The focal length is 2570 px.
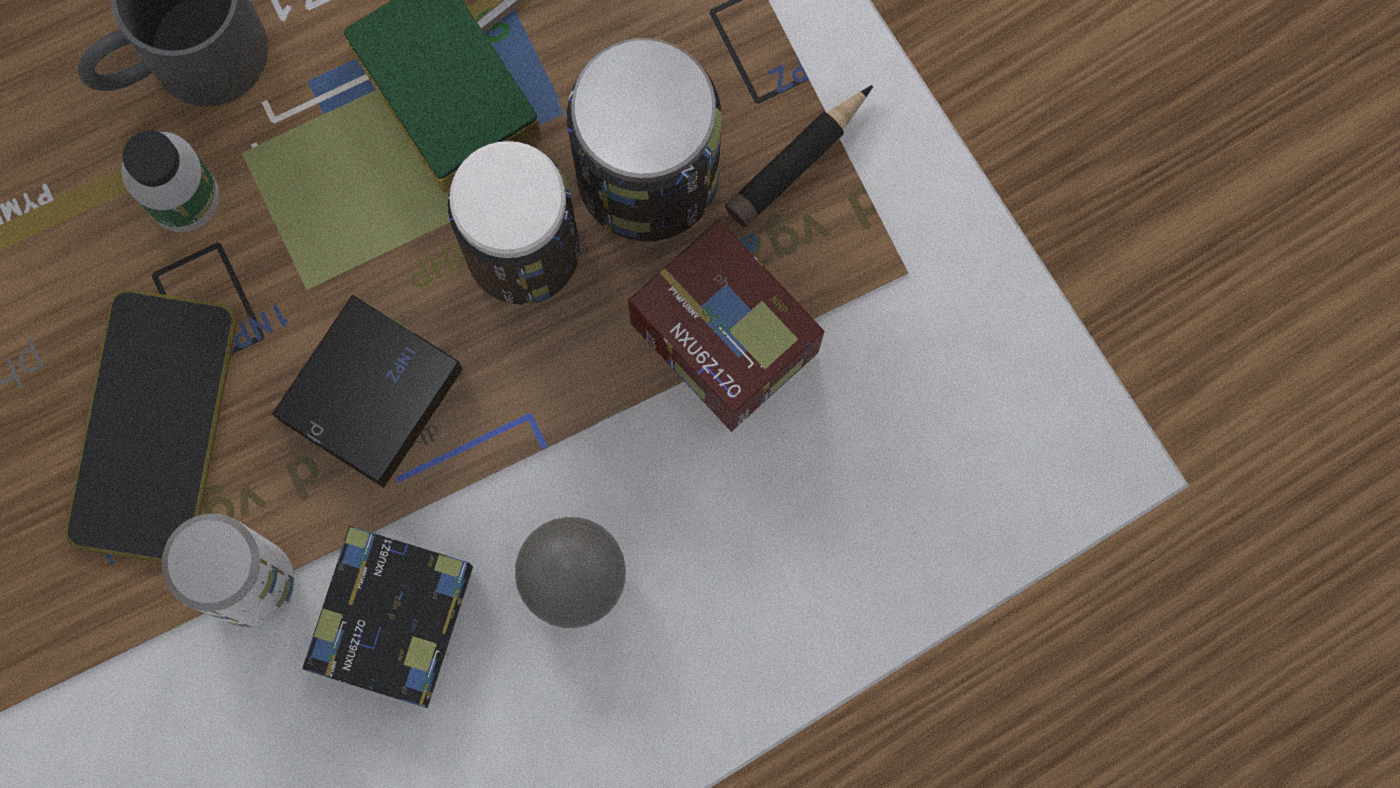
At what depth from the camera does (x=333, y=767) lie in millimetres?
1509

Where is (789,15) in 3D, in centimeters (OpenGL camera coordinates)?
(5.5, 23.3, -158.3)

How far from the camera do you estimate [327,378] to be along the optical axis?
151.5 centimetres

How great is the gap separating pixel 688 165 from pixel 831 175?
0.563ft

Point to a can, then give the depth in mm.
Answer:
[227,571], 1391 mm

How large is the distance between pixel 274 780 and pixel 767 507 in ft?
1.087

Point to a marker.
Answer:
[793, 160]

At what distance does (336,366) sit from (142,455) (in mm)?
128

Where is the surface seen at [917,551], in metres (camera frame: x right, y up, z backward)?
(0.129, -0.094, -1.531)

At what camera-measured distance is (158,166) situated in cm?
146.2

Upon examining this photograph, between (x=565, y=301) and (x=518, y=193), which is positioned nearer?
(x=518, y=193)

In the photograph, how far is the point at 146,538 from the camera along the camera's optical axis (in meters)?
1.519

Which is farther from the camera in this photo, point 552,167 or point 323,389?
point 323,389

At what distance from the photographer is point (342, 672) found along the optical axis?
58.57 inches

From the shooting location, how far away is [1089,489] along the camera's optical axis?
1.537m

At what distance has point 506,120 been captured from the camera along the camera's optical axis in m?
1.528

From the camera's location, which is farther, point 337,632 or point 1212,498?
point 1212,498

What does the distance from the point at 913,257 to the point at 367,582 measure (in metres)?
0.381

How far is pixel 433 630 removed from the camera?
1.492 metres
